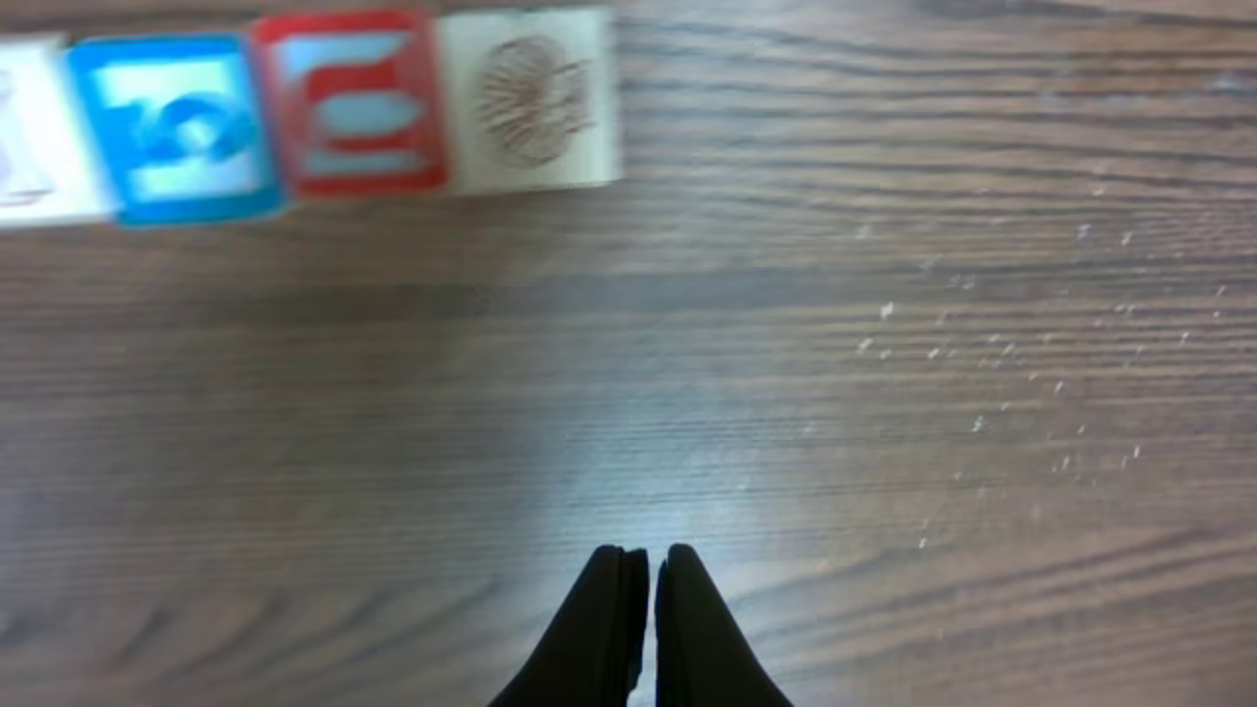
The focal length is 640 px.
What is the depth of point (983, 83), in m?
0.15
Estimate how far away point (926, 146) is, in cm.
15.2
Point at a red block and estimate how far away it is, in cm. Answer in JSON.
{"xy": [350, 85], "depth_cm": 10.8}
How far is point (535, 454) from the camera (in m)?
0.17
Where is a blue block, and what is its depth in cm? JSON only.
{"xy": [171, 107], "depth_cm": 10.7}
